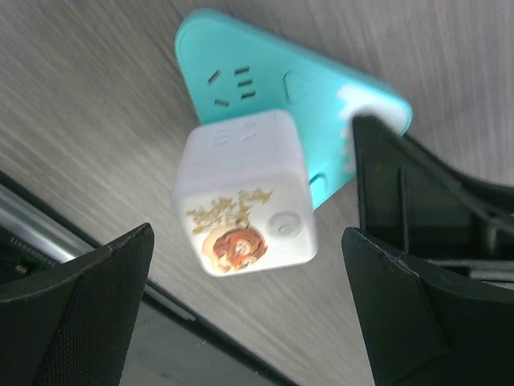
Along the tool axis, the teal triangular power block at 242,70 sits beyond the tool tip by 65 mm.
Measured sideways from the fingers, the position of the teal triangular power block at 242,70 is 4 mm left.
